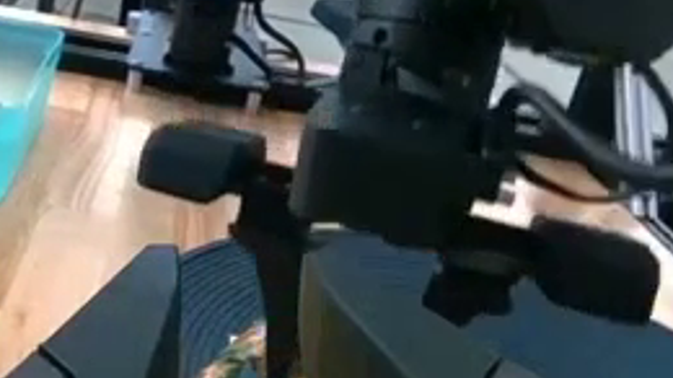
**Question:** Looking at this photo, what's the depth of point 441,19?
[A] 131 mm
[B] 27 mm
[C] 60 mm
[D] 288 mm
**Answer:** D

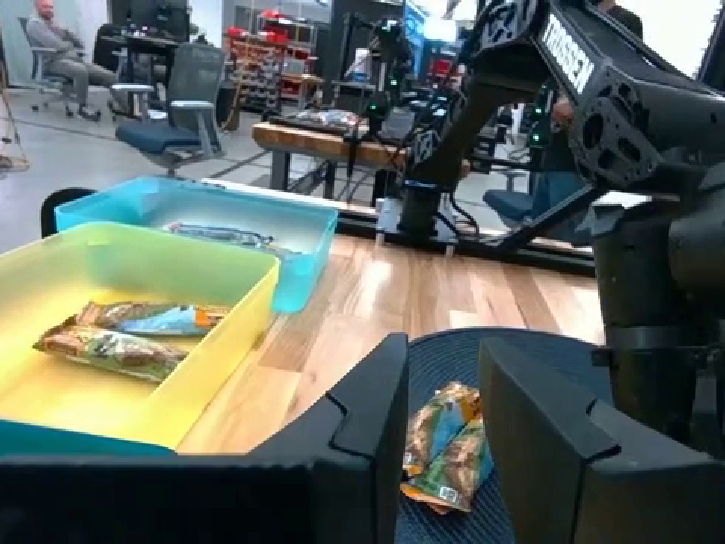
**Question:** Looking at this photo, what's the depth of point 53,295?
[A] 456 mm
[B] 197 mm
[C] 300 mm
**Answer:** A

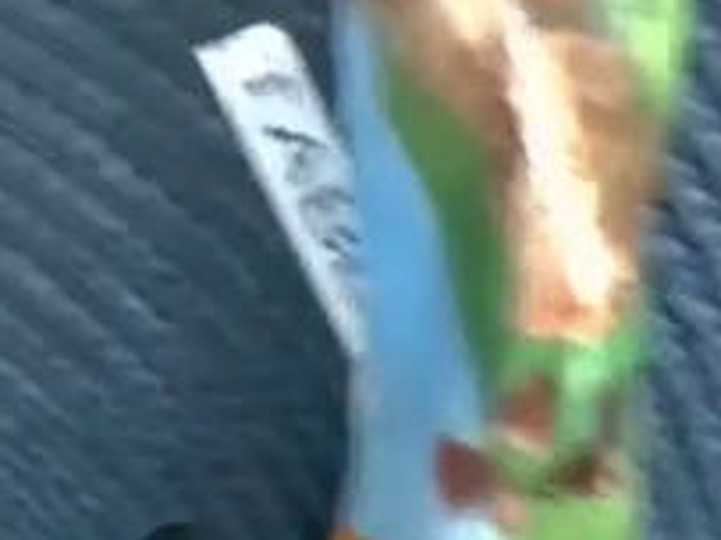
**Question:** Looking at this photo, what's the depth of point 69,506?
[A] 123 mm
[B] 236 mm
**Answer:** A

